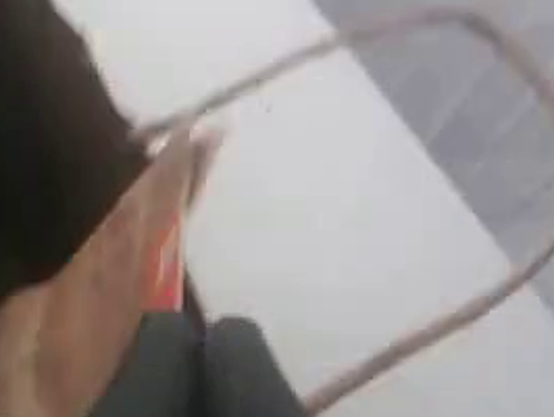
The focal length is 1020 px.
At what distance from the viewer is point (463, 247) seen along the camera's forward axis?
58.1cm

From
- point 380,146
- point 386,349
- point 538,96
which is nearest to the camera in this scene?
point 386,349

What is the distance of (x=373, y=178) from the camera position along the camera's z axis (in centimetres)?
58.5

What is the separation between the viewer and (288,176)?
0.566 metres

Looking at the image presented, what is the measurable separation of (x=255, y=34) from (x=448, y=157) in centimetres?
20.4

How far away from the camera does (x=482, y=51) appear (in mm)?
694

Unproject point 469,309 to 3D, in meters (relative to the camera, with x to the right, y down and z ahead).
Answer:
(0.101, 0.053, 0.560)

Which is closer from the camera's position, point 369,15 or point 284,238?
point 284,238

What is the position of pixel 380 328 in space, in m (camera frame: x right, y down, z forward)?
(0.052, 0.060, 0.535)

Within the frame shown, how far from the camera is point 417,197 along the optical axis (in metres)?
0.589

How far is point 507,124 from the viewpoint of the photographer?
0.700m

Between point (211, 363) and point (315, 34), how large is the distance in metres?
0.543

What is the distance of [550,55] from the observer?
65.4cm

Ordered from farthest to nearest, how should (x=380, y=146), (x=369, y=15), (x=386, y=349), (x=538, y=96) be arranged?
(x=369, y=15) > (x=538, y=96) > (x=380, y=146) > (x=386, y=349)

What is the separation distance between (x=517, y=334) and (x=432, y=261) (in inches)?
2.25

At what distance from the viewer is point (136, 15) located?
0.587m

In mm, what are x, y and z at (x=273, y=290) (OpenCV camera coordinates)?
(-2, 41, 525)

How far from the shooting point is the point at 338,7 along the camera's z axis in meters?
0.787

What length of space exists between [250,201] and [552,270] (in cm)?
25.6

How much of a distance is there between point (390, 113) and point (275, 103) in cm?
7.4

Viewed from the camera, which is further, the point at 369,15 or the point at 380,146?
the point at 369,15

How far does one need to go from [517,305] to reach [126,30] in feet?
0.869

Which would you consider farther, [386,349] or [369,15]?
[369,15]
